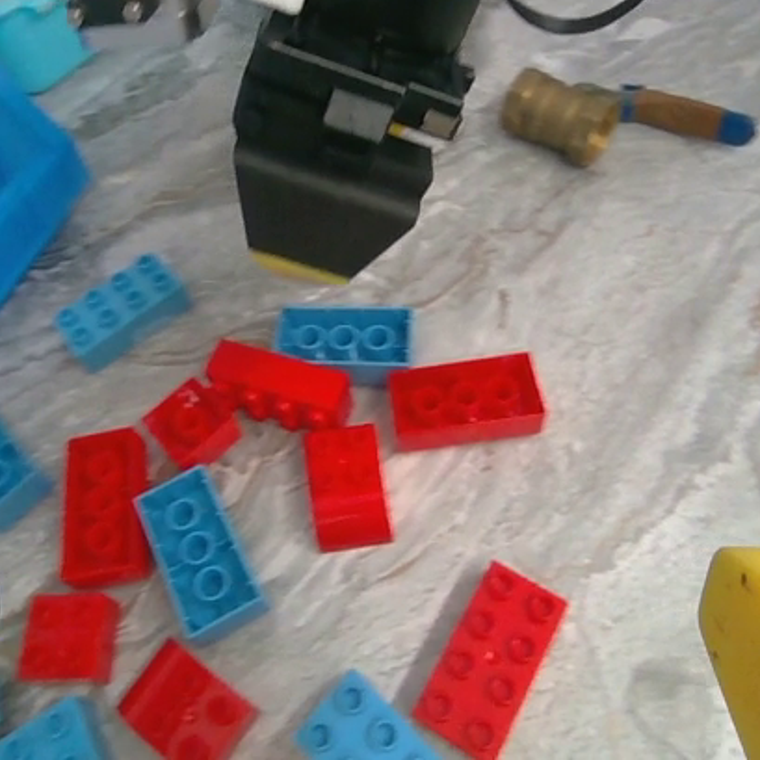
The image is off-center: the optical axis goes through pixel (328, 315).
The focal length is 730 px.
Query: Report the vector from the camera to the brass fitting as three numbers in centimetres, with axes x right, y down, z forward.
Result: (12.2, -10.9, 39.5)
